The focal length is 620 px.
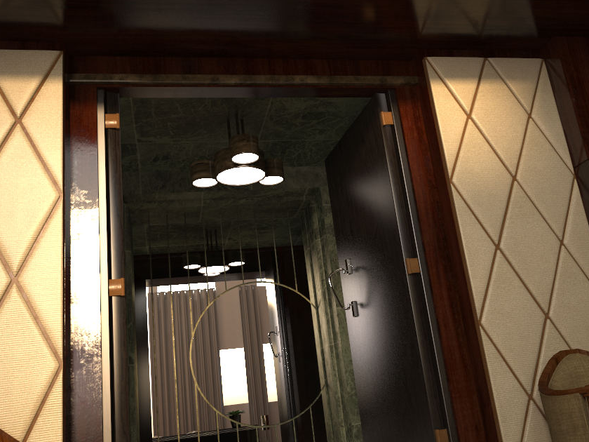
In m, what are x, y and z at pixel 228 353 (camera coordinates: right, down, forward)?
(-0.42, 0.85, 4.05)

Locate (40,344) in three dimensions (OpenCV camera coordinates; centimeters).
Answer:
(-82, 40, 205)

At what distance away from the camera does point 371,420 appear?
9.72 feet

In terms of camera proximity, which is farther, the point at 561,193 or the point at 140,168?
the point at 140,168

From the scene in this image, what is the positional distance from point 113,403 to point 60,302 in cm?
41

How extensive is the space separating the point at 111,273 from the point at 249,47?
1080mm

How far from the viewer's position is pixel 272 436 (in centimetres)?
394

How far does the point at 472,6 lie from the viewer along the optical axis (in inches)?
98.3

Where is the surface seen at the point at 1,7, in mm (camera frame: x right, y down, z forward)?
(-1032, -752, 2215)

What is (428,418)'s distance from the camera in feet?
7.92

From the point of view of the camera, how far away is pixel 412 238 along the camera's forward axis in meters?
2.62

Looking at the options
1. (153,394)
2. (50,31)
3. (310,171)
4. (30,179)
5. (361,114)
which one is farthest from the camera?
(310,171)

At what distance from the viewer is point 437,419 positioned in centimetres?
240

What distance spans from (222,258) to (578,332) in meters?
2.42

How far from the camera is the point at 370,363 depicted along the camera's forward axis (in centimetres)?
295

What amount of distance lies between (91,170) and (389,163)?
123 cm

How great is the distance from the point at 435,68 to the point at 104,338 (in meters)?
1.75

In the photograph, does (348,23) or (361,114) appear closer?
(348,23)

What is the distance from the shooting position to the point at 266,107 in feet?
11.0

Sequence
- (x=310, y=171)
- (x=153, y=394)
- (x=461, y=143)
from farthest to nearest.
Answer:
1. (x=310, y=171)
2. (x=153, y=394)
3. (x=461, y=143)

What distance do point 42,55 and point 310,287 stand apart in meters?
2.44

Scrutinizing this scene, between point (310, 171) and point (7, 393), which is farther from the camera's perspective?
point (310, 171)

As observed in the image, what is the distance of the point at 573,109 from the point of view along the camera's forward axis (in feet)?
8.76
